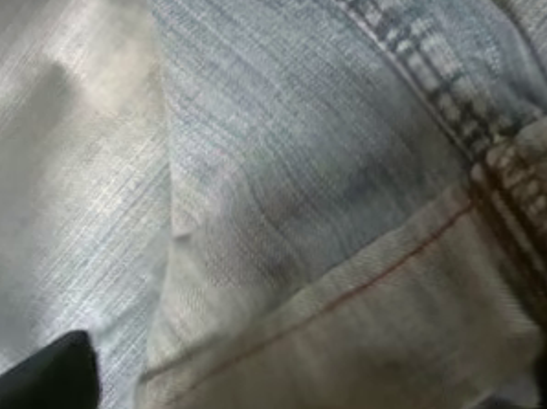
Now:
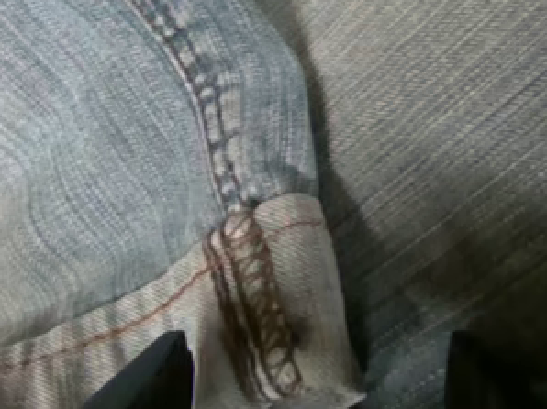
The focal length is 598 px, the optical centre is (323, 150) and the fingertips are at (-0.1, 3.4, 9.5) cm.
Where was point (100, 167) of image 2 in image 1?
[316, 142]
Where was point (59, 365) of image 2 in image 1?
[317, 331]
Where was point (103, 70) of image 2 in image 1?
[297, 54]
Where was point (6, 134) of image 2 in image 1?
[219, 132]
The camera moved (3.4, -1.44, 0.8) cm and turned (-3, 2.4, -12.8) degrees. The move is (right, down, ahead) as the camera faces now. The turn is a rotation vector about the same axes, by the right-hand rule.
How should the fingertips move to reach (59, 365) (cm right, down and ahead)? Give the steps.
Same point in image 1: (317, 331)
Lens distortion: small
With the camera's turn undone = (317, 331) rotated by (3, -2.4, 12.8) degrees = (256, 290)
Parallax in x = 256 - 59 = 197 px
Pixels from centre = 256 - 323 = -67 px
Depth = (focal length * move right - pixels from centre * move ahead) / parallax = (598 * 3.4 - (-67) * 0.8) / 197 = (2033.2 - (-53.6)) / 197 = 2086.8 / 197 = 10.6 cm
Right of the camera = (x - centre x) * depth / focal length = (59 - 323) * 10.6 / 598 = -4.7 cm
Down from the camera = (y - centre y) * depth / focal length = (365 - 150) * 10.6 / 598 = 3.8 cm
Offset = (right, down, depth) - fingertips = (-4.7, 3.8, 10.6) - (-0.1, 3.4, 9.5) = (-4.6, 0.4, 1.1) cm
Between the fingers? maybe
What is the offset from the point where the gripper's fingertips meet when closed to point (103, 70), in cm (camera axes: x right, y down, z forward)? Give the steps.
Same point in image 1: (297, 54)
Lens distortion: small
With the camera's turn undone = (297, 54) rotated by (3, -2.4, 12.8) degrees = (297, 15)
Parallax in x = 297 - 103 = 194 px
Pixels from centre = 297 - 323 = -26 px
Depth = (focal length * move right - pixels from centre * move ahead) / parallax = (598 * 3.4 - (-26) * 0.8) / 194 = (2033.2 - (-20.8)) / 194 = 2054 / 194 = 10.6 cm
Right of the camera = (x - centre x) * depth / focal length = (103 - 323) * 10.6 / 598 = -3.9 cm
Down from the camera = (y - centre y) * depth / focal length = (70 - 150) * 10.6 / 598 = -1.4 cm
Offset = (right, down, depth) - fingertips = (-3.9, -1.4, 10.6) - (-0.1, 3.4, 9.5) = (-3.8, -4.8, 1.1) cm
Between the fingers? no
